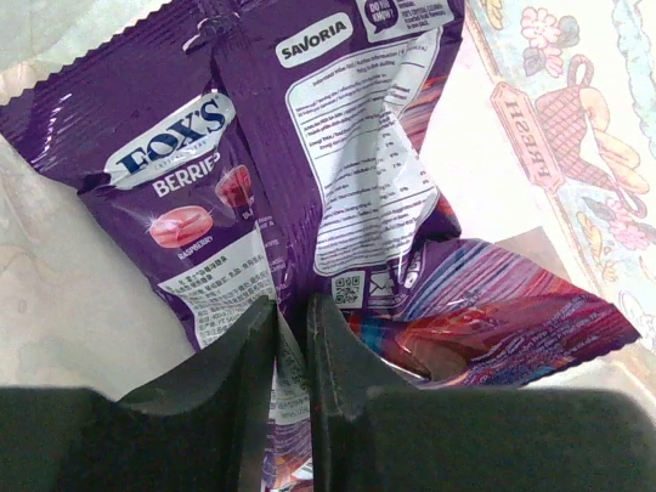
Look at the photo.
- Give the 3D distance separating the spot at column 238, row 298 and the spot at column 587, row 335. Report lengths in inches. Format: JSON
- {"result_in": 4.1}
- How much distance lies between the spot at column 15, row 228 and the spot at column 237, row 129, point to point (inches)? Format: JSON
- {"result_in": 2.7}
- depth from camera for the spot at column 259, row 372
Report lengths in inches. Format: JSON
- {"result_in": 4.0}
